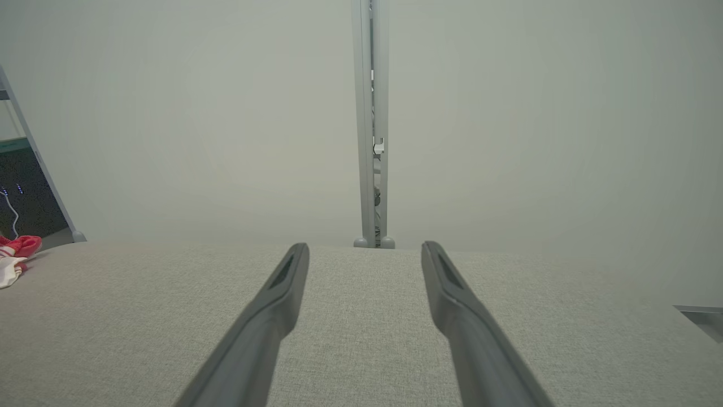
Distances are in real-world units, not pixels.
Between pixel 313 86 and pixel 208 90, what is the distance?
9.99 inches

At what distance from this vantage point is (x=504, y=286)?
1.134ft

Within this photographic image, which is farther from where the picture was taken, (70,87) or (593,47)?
(70,87)

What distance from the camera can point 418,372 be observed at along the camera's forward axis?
23.2cm

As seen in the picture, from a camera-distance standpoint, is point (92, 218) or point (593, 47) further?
point (92, 218)

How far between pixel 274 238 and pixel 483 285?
1.905 feet

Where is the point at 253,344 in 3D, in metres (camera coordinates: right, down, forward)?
(-0.025, 0.028, 0.066)

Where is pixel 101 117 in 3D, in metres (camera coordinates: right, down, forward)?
(-0.678, -0.286, 0.700)

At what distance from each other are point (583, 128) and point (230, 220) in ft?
2.872

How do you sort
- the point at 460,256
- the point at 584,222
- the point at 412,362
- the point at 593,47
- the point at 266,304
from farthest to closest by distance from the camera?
the point at 584,222 > the point at 593,47 > the point at 460,256 > the point at 412,362 > the point at 266,304

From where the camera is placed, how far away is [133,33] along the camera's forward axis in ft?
1.988

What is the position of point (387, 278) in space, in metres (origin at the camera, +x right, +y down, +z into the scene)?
(0.034, 0.068, 0.361)

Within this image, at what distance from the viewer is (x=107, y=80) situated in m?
0.658

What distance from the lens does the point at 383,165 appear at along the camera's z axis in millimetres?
672

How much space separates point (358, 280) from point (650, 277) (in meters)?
0.795

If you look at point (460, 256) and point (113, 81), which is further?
point (113, 81)

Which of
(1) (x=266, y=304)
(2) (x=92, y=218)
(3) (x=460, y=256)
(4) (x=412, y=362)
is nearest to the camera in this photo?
(1) (x=266, y=304)

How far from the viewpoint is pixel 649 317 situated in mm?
290

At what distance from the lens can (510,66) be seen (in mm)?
546

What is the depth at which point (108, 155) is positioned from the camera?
743mm

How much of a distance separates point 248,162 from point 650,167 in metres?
0.917

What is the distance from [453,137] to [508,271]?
35.4cm

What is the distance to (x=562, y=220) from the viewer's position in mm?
652
